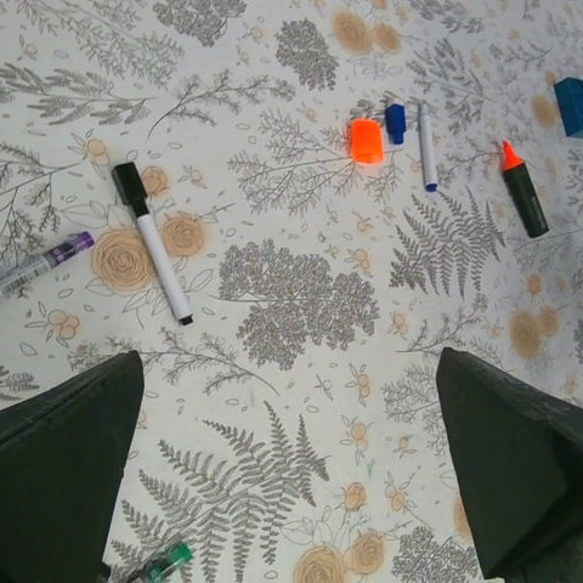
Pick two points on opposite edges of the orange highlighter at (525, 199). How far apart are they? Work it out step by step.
Physical span ≈ 9.7 cm
Opposite edges: (503, 143), (539, 234)
Span in the image = √((539 − 503)² + (234 − 143)²) = 98 px
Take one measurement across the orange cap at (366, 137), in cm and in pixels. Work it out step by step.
Physical span ≈ 3.6 cm
Opposite edges: (366, 119), (366, 163)
Span in the image = 163 − 119 = 44 px
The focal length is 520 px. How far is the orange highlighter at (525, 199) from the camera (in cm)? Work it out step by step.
Depth = focal length × physical span / span in the image = 520 × 9.7 / 98 = 51.5 cm
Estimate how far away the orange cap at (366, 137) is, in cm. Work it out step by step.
Depth = focal length × physical span / span in the image = 520 × 3.6 / 44 = 42.5 cm
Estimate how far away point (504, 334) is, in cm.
47.5
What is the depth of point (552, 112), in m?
0.589
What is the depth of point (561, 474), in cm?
8.0
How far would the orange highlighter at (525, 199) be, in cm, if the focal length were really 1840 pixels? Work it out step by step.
Depth = focal length × physical span / span in the image = 1840 × 9.7 / 98 = 182.1 cm
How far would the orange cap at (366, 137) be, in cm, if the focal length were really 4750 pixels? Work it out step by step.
Depth = focal length × physical span / span in the image = 4750 × 3.6 / 44 = 388.6 cm
